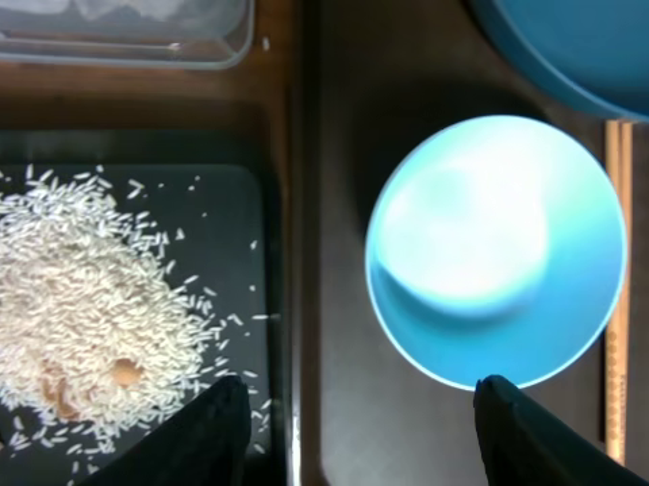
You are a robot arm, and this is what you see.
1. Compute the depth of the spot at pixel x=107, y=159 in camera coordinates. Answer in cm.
~21.4 cm.
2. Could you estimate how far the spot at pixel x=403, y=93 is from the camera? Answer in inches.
~8.7 in.
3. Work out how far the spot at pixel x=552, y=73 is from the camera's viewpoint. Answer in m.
~0.174 m.
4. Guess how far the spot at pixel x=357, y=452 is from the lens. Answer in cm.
~23.2 cm.
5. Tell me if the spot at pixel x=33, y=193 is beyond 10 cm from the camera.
Yep.
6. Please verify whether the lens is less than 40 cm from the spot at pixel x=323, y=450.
Yep.
